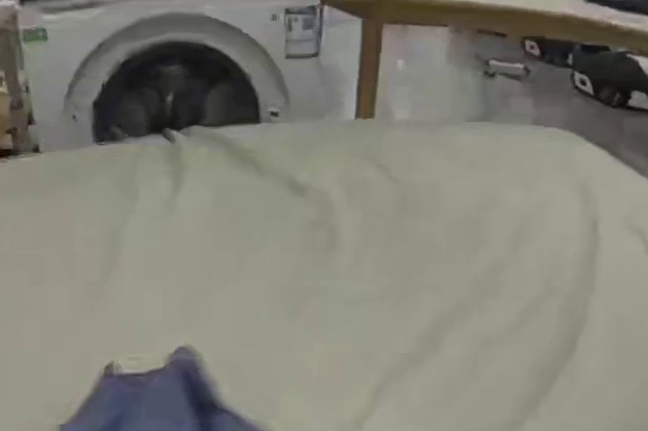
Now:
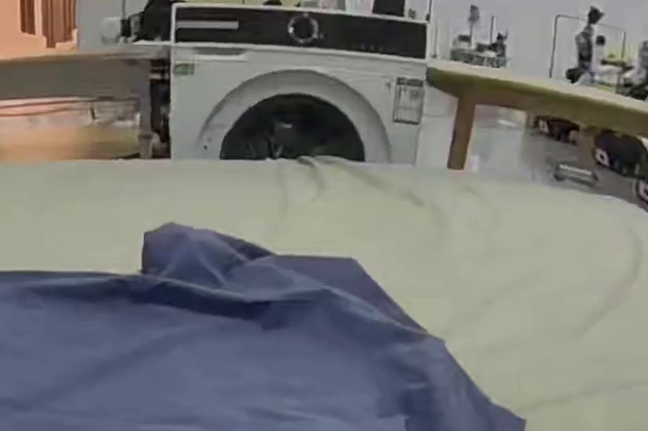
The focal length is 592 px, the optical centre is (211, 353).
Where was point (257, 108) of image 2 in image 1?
[129, 63]
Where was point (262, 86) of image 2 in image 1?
[129, 39]
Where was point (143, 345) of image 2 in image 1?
out of view
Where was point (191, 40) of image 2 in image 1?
out of view
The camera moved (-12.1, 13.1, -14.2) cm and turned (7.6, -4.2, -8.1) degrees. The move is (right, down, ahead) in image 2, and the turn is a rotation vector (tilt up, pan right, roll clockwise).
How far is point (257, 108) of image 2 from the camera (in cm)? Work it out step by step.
In image 1: (129, 63)
Lens distortion: too large to triangulate
Depth by eye: about 129.8 cm
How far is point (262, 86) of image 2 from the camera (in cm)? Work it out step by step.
In image 1: (129, 39)
Lens distortion: too large to triangulate
Depth by eye: about 125.3 cm
